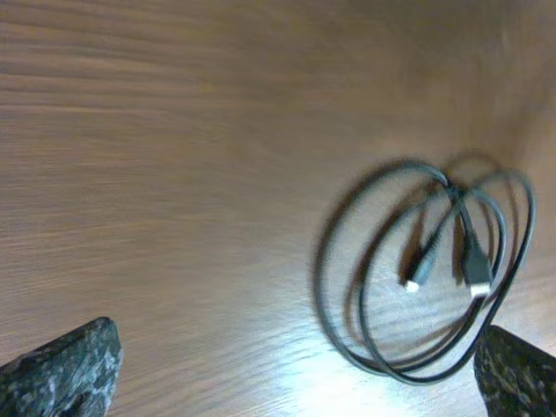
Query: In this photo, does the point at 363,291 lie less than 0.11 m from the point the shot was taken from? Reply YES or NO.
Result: NO
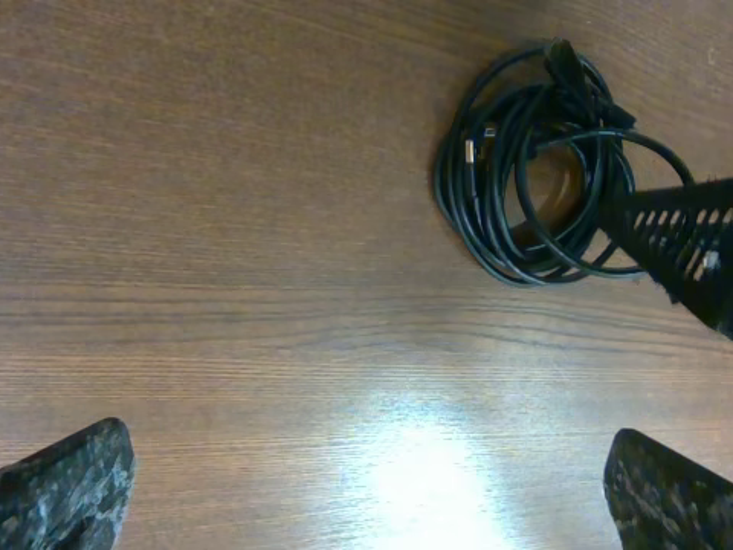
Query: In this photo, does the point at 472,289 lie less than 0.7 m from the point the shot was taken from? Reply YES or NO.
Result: YES
